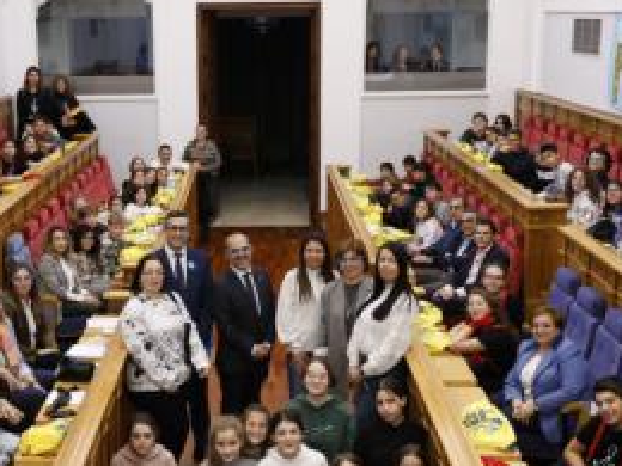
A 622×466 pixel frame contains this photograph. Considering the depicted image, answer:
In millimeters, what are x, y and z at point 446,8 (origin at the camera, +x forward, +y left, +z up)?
(14893, -1900, 3167)

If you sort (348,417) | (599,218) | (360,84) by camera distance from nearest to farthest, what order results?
(348,417) < (599,218) < (360,84)

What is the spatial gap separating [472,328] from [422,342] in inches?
31.8

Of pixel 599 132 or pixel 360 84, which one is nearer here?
pixel 599 132

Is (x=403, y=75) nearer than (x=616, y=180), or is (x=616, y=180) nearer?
(x=616, y=180)

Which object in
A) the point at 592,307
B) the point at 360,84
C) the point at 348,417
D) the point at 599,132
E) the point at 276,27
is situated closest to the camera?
the point at 348,417

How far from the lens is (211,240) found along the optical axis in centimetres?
1308

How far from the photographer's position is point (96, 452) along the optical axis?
16.0 feet

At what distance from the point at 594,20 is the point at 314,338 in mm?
7016

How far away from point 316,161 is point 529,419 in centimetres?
930

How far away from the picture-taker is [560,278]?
7134 mm

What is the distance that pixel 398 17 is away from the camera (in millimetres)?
14974

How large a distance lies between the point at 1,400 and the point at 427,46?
10.4 meters

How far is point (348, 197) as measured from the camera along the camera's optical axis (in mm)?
10487

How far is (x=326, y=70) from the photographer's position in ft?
48.3

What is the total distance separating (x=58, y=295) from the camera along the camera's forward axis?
25.5 ft

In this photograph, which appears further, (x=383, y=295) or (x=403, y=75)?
(x=403, y=75)

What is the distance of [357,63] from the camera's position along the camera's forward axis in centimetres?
1468

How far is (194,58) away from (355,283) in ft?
29.1

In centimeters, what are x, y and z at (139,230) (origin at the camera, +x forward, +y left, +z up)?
(923, 152, 2)

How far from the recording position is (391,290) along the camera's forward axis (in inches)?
234

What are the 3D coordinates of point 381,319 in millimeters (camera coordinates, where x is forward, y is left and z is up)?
(5943, -399, -491)

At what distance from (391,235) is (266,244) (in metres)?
4.02
